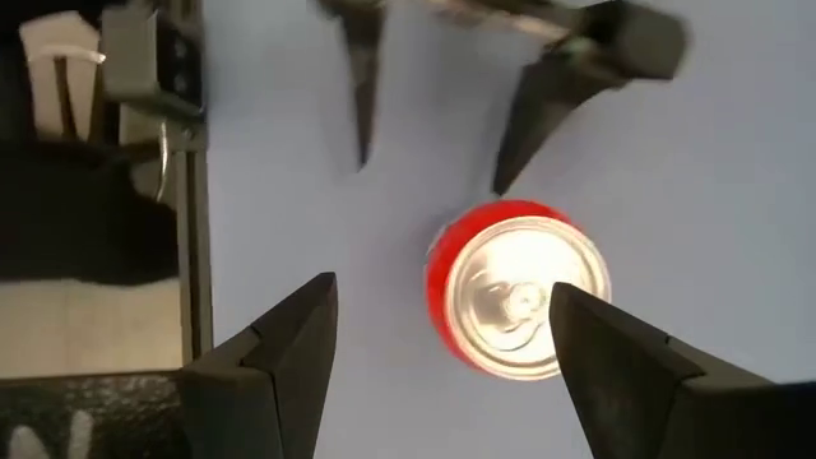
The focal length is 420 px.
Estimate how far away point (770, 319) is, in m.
0.245
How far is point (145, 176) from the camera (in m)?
0.240
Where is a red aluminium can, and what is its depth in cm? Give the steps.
Pixel: (514, 249)
Edges: (460, 358), (561, 214)
Size in pixels = sqrt((561 - 460)**2 + (358 - 214)**2) = 176 px
Real size ~ 5.8 cm
Distance = focal length * real size / size in pixels = 420 * 5.8 / 176 = 13.8 cm
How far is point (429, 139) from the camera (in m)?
0.247
